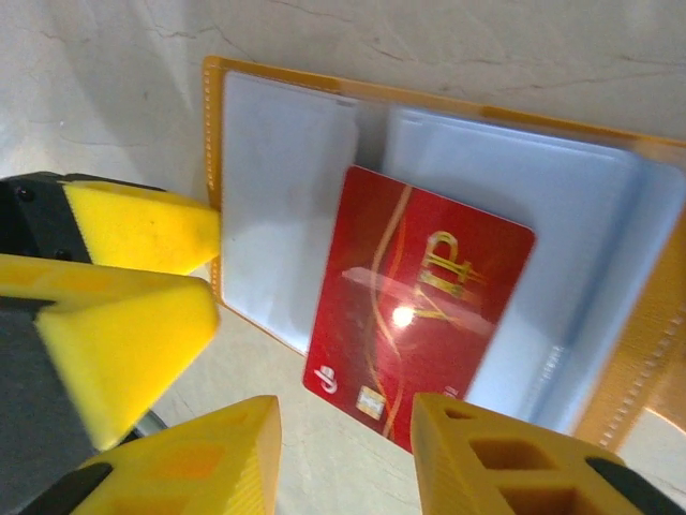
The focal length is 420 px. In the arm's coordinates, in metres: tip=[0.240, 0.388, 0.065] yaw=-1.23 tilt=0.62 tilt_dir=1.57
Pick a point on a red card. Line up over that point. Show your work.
Red card: at (424, 267)
Where the gripper would land: (420, 347)
Gap right in the image ≈ 0.001 m
Gap up in the image ≈ 0.024 m
Image right, in the arm's axes = (cos(yaw), sin(yaw)) = (cos(-1.23), sin(-1.23)) = (0.334, -0.942)
Image up, in the arm's axes = (-sin(yaw), cos(yaw)) = (0.942, 0.334)
Move = gap right · image right + gap up · image up = 0.001 · (0.334, -0.942) + 0.024 · (0.942, 0.334) = (0.023, 0.007) m
Target = tip + move = (0.240, 0.388) + (0.023, 0.007) = (0.263, 0.395) m
Distance to move = √(0.023² + 0.007²) = 0.024 m
Lined up already (within 0.02 m)? 0.024 ≥ 0.02, so no
